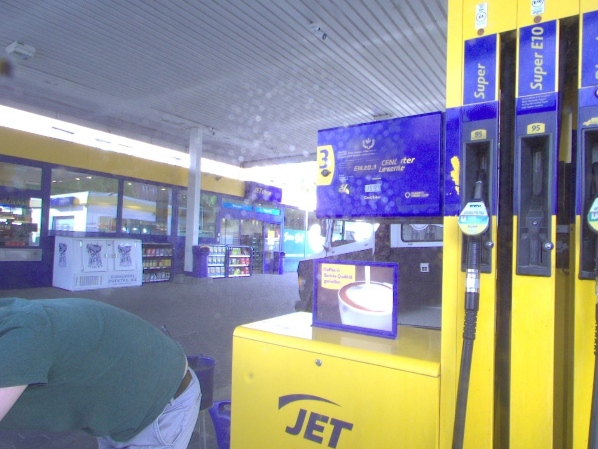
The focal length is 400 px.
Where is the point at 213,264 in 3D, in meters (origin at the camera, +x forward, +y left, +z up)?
(13.76, 2.90, -1.30)

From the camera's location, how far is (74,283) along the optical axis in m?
9.49

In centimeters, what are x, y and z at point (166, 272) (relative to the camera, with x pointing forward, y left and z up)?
(1209, 392, -137)

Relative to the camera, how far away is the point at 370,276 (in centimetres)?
531

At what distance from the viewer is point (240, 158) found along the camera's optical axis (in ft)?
56.0

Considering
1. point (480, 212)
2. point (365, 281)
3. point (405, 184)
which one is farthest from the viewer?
point (365, 281)

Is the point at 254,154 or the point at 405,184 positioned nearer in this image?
the point at 405,184

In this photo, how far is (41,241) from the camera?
982cm

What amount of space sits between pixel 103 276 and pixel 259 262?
32.5ft

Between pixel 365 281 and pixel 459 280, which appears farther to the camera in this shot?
pixel 365 281

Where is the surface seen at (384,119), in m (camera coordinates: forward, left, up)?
(1.35, -0.29, 0.34)

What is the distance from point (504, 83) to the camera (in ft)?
4.07

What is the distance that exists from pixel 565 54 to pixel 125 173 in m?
11.7

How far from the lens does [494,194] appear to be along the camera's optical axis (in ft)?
4.38

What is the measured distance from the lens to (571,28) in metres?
1.01

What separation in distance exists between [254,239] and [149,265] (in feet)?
25.9

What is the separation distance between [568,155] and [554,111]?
0.48 feet

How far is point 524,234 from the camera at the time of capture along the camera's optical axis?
1.18 metres

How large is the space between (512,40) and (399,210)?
24.7 inches

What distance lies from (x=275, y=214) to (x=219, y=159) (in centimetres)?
317

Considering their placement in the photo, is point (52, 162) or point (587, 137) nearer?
point (587, 137)

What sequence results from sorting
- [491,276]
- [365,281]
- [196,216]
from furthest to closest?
1. [196,216]
2. [365,281]
3. [491,276]

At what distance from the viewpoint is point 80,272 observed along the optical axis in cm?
962
